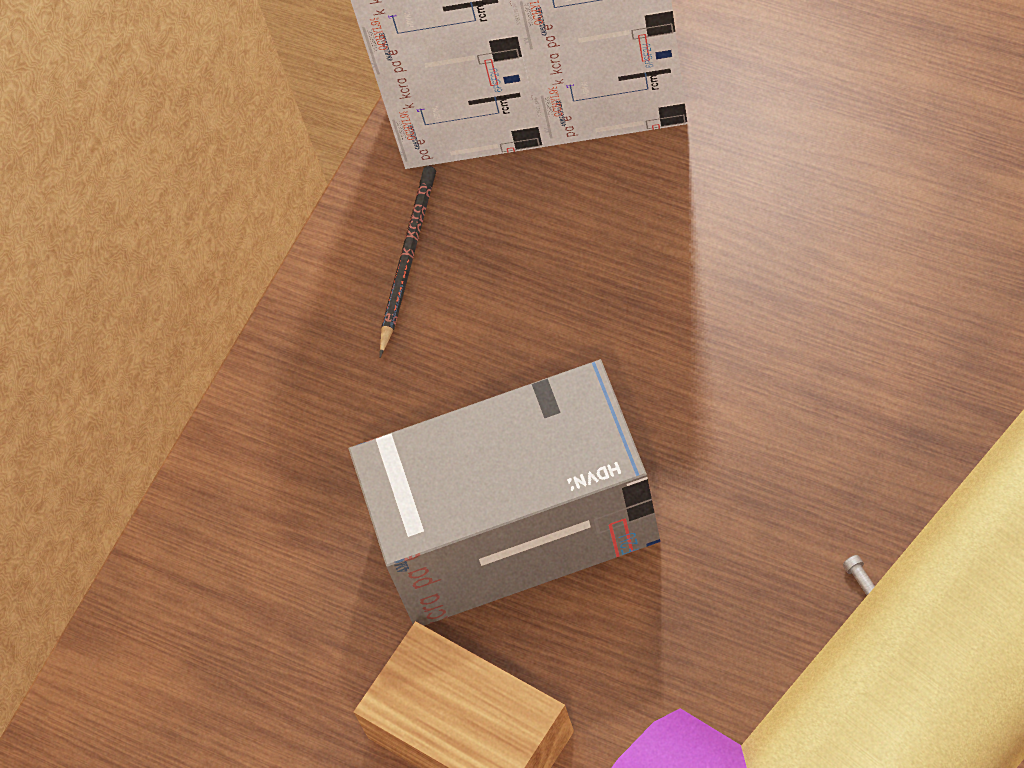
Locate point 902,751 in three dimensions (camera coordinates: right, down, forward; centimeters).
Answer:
(10.0, 9.4, 59.2)

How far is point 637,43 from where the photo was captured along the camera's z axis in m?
1.193

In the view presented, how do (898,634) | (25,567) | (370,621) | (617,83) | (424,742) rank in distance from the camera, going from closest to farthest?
(898,634) → (424,742) → (370,621) → (617,83) → (25,567)

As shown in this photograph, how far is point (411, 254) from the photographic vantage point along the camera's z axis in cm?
123.8

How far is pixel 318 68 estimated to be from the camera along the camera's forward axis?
2422mm

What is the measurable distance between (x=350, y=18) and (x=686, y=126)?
124.3 cm

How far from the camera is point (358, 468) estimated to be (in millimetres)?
1099

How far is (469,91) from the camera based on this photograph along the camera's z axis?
121.6 centimetres

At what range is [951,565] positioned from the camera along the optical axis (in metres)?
0.610

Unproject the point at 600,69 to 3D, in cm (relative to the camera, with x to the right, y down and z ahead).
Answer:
(4.6, -16.4, 120.9)

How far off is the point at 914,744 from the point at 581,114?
69.5 centimetres

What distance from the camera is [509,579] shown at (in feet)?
3.688

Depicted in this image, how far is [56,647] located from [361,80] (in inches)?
52.17

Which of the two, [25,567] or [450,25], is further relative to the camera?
[25,567]

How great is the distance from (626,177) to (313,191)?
72.8cm

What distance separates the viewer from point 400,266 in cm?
123.4

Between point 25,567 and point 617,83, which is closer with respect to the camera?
point 617,83
